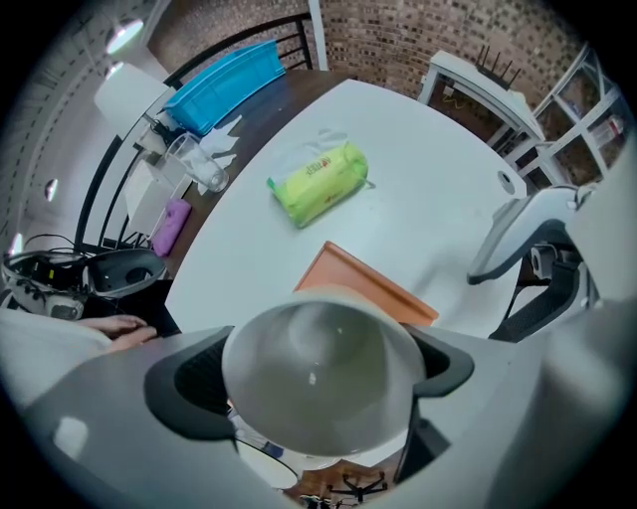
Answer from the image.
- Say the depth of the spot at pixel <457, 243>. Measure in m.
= 0.196
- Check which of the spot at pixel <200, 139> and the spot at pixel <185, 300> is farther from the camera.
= spot at pixel <200, 139>
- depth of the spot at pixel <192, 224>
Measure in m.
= 0.290
